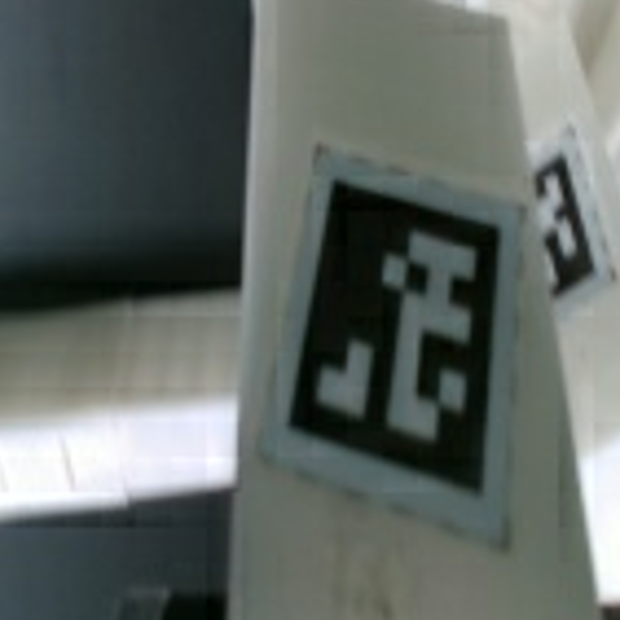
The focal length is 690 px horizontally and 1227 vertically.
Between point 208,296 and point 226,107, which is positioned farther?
point 208,296

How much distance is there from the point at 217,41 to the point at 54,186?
0.058 meters

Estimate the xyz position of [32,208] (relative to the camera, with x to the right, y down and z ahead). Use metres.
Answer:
(-0.084, -0.017, 0.217)

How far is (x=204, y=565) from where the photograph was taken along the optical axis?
0.279 meters

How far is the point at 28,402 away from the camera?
0.708ft

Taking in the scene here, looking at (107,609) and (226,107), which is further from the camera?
(107,609)

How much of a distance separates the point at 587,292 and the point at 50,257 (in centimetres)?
16.2

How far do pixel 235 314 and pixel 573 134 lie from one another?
0.114m

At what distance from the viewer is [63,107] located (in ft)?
0.672

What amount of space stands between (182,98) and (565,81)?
0.352 feet

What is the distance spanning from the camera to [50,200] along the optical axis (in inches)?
8.51

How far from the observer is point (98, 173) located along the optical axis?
0.213m

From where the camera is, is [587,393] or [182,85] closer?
[587,393]

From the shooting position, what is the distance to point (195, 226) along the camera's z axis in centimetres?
22.0

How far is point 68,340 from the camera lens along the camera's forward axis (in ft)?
0.744

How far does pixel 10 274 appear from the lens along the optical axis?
226 mm

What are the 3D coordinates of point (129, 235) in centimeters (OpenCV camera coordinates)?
(-5.6, -1.3, 22.1)

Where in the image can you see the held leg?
(406, 362)
